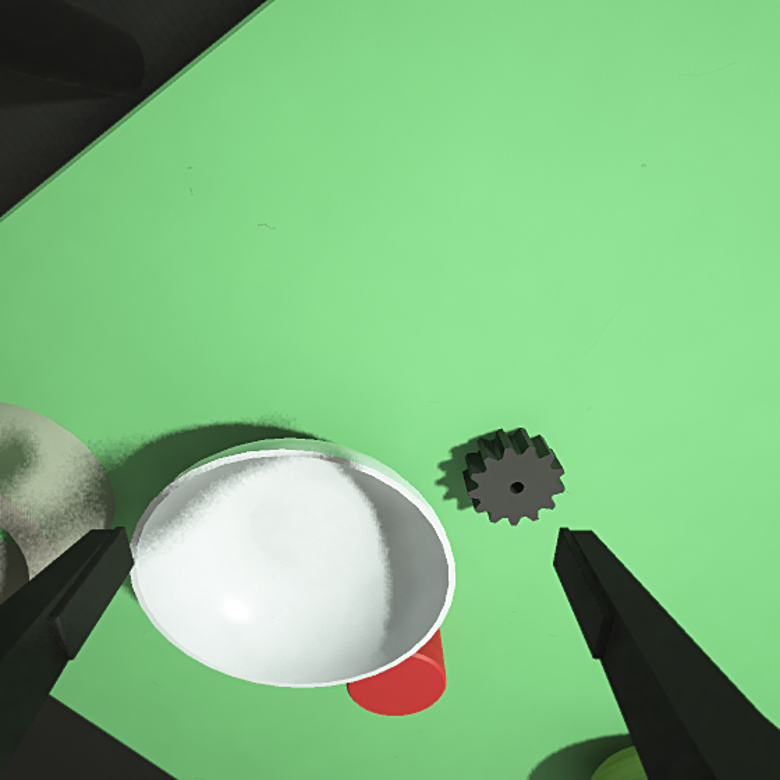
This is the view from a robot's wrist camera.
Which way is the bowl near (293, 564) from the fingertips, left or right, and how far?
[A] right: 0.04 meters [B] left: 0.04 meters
B
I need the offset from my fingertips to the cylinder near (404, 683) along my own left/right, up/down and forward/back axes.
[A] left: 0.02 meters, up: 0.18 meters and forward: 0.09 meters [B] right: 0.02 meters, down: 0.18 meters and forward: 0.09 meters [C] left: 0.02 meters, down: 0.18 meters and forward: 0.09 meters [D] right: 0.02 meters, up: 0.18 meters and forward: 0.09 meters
B
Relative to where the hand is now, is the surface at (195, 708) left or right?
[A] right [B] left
B
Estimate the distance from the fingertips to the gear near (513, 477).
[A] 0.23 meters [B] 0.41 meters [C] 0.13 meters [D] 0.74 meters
C
